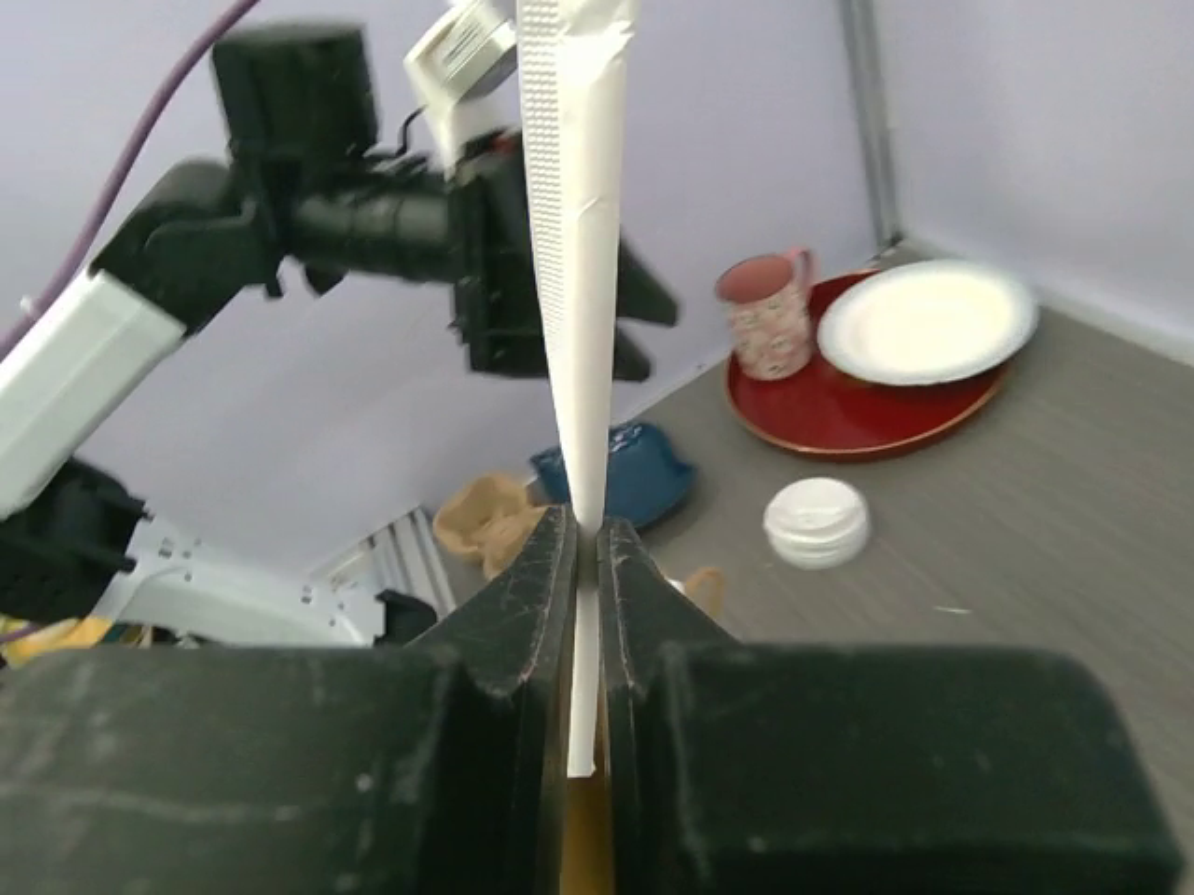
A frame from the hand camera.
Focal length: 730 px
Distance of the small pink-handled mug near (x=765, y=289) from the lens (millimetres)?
approximately 777 mm
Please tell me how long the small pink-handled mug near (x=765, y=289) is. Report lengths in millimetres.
approximately 137 mm
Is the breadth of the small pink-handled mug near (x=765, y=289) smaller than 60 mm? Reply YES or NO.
NO
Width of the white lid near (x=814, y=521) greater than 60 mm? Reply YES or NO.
YES
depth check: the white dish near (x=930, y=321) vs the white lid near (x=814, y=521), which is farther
the white dish
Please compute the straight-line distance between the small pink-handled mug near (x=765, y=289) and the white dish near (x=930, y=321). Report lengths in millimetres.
approximately 180 mm
